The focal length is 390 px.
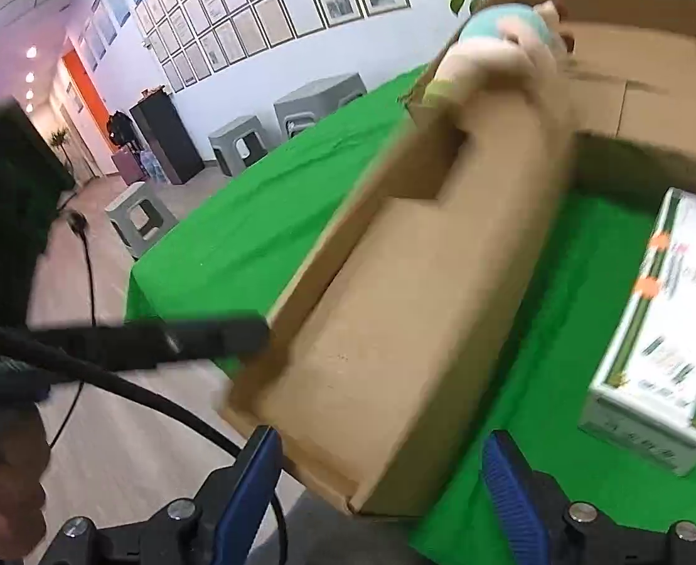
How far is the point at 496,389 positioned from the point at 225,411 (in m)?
0.13

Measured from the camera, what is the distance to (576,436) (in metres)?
0.15

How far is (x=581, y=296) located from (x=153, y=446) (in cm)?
137.2

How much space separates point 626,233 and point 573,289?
6.7cm

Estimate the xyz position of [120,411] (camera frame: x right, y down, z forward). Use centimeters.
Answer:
(-96.2, 49.9, 133.3)

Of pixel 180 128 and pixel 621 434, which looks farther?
pixel 180 128

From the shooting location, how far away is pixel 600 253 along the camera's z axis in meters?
0.21

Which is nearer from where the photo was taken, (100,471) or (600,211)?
(600,211)

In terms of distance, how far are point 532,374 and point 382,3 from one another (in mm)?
1641

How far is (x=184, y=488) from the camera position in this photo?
97.3 centimetres

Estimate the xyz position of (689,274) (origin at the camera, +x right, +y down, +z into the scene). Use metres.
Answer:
(0.168, -0.010, 0.135)

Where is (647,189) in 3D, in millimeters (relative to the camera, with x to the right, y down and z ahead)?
(199, -71, 197)

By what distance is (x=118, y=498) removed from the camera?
1011 mm

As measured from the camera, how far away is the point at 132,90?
313.8cm

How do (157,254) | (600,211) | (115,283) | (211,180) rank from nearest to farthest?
1. (600,211)
2. (157,254)
3. (115,283)
4. (211,180)

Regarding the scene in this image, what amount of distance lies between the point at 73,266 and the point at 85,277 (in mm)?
601

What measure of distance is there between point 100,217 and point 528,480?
14.988ft

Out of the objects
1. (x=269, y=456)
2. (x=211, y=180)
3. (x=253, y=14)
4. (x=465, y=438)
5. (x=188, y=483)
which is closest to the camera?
(x=269, y=456)

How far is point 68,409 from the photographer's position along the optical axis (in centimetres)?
148.9

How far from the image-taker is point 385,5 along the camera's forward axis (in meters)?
1.28

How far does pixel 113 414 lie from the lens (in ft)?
4.39

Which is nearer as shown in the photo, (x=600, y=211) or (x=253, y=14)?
(x=600, y=211)

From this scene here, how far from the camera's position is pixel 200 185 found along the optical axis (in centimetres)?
285.8
